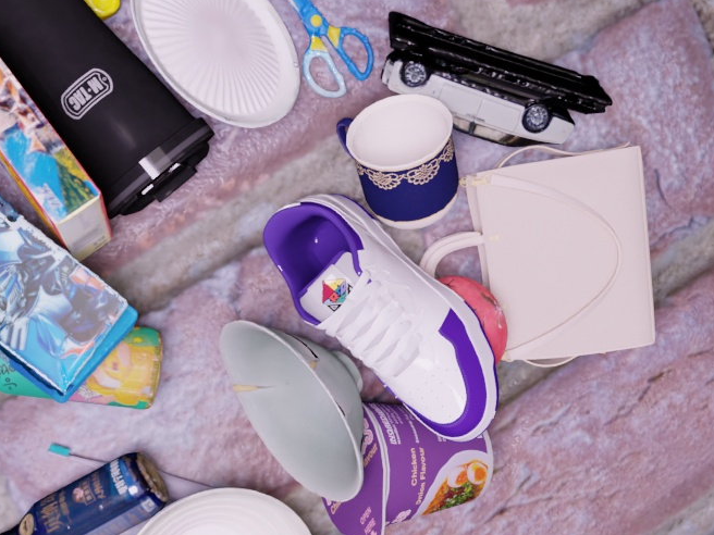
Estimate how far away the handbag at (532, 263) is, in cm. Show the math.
Edge pixels: (420, 260), (650, 260)
Real size: about 20.6 cm
Size in the image = 650 - 420 = 230 px
Focal length: about 1000 px
Distance = focal length * real size / size in the image = 1000 * 20.6 / 230 = 89.6 cm
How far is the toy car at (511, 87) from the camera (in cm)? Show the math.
Edge pixels: (388, 27), (612, 102)
Real size: about 20.0 cm
Size in the image = sqrt((612 - 388)^2 + (102 - 27)^2) = 236 px
Distance = focal length * real size / size in the image = 1000 * 20.0 / 236 = 84.7 cm
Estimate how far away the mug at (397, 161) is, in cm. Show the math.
Edge pixels: (399, 95), (400, 229)
Real size: about 11.3 cm
Size in the image = sqrt((400 - 399)^2 + (229 - 95)^2) = 134 px
Distance = focal length * real size / size in the image = 1000 * 11.3 / 134 = 84.3 cm
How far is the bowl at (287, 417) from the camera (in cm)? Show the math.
Edge pixels: (249, 321), (340, 502)
Real size: about 16.3 cm
Size in the image = sqrt((340 - 249)^2 + (502 - 321)^2) = 203 px
Distance = focal length * real size / size in the image = 1000 * 16.3 / 203 = 80.3 cm
